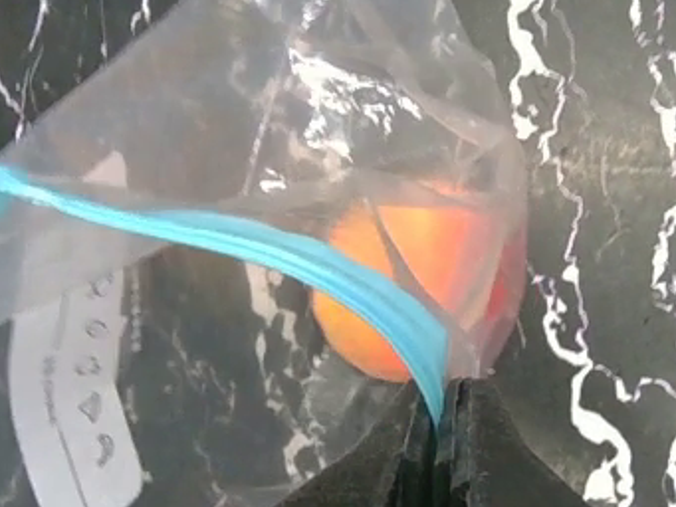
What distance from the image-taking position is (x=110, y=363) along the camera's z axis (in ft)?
1.383

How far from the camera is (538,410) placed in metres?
0.377

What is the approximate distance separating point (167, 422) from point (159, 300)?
57mm

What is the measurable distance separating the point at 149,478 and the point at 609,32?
29.3 cm

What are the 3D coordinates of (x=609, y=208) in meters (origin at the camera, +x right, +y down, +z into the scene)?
(0.121, -0.020, 0.372)

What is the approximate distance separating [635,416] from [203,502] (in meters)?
0.204

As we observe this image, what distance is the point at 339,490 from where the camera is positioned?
0.095 meters

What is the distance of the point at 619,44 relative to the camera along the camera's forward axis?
37.2 centimetres

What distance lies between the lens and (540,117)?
0.379 meters

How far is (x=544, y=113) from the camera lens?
379 mm

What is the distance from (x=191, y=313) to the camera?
414 mm

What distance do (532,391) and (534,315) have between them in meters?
0.034

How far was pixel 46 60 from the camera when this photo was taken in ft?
1.414

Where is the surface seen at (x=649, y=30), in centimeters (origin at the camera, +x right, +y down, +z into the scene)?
(13.8, -9.9, 36.9)

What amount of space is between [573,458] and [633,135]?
148mm

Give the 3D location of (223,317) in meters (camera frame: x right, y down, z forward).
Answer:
(-0.051, 0.030, 0.410)

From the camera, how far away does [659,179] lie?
36.7 centimetres

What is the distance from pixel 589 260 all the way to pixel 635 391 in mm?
62
